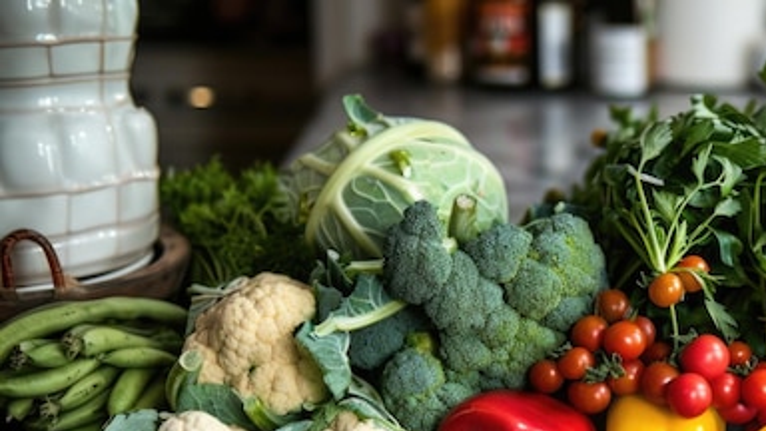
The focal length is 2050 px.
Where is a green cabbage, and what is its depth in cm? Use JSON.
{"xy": [387, 178], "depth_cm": 118.6}
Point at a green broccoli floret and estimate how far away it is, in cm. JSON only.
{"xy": [481, 304], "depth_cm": 110.4}
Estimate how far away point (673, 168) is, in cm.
117.7
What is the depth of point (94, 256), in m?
1.218
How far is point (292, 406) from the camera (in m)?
1.115
